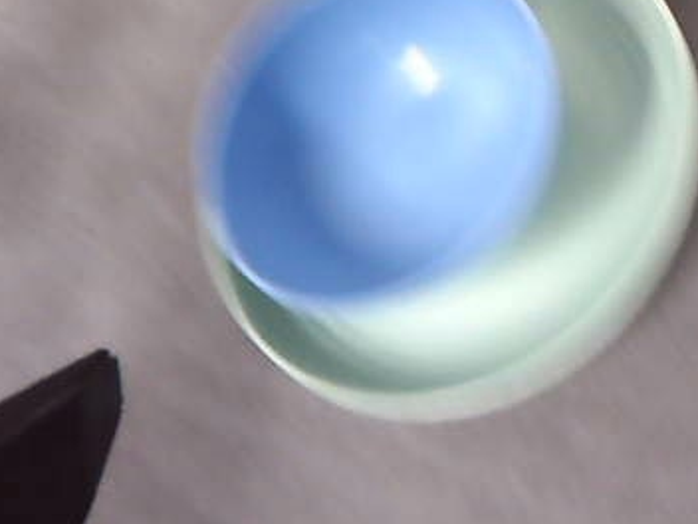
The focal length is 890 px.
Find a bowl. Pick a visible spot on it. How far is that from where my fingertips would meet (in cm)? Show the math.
Where the fingertips would meet: at (455, 377), depth ≈ 12.3 cm
Bowl: at (381, 124), depth ≈ 36.9 cm
Ahead = object depth − fingertip depth = 36.9 − 12.3 = 24.6 cm
Right of the fingertips ≈ -2.8 cm
Down from the fingertips ≈ -4.6 cm
Straight-line distance = √(ahead² + right² + down²) = √(24.6² + (-2.8)² + (-4.6)²) = 25.2 cm
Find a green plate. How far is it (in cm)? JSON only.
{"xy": [492, 334], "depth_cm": 33.1}
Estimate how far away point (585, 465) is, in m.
0.305
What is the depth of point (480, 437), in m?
0.322
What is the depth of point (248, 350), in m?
0.373
